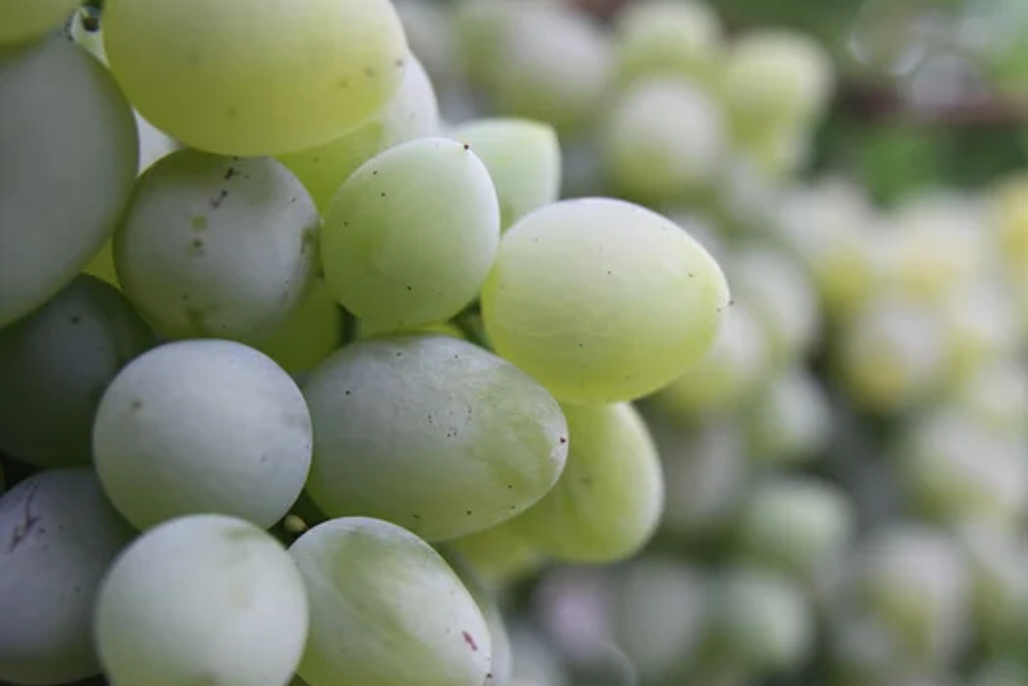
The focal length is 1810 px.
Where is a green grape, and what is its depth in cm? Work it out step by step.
Location: (431, 435)
Edge pixels: (311, 417), (565, 453)
Apparent span = √((565 − 311)² + (453 − 417)²) = 257 px
Actual span ≈ 2.5 cm
Depth = focal length × actual span / apparent span = 1810 × 2.5 / 257 = 17.6 cm
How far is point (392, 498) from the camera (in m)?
0.18
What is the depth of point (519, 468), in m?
0.18
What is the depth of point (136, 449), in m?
0.16
